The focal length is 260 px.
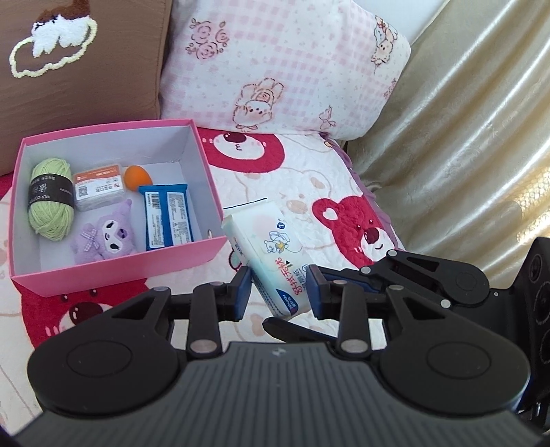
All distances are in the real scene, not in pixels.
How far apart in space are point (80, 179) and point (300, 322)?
413 mm

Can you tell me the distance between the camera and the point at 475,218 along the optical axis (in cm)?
60.1

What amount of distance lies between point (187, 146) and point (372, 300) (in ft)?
1.253

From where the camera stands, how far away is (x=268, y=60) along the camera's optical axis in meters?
0.427

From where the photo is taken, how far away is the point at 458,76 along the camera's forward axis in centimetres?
58.1

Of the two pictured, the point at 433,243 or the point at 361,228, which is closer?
the point at 361,228

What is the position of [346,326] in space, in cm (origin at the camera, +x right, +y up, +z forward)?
(2.1, -3.4, 7.0)

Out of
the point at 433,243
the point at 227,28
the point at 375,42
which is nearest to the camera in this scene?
the point at 227,28

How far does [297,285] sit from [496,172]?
2.487 ft

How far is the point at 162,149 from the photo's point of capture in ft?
1.284

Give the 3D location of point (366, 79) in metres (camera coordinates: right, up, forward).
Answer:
(0.225, 0.339, 0.563)

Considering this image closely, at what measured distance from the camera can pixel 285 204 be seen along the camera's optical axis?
0.503m

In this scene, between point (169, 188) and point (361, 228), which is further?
point (361, 228)

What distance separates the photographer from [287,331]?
13.9cm

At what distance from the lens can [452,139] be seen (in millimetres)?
648

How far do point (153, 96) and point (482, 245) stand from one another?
93.5 centimetres

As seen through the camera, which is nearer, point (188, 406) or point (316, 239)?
point (188, 406)

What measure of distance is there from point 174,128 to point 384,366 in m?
0.400

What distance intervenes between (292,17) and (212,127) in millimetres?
275

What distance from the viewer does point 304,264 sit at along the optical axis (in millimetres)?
158

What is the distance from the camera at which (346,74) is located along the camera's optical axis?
0.525 metres

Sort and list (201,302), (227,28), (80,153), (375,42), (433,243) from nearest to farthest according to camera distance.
(201,302), (80,153), (227,28), (375,42), (433,243)

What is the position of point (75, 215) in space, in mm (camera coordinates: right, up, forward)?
(-309, -4, 304)
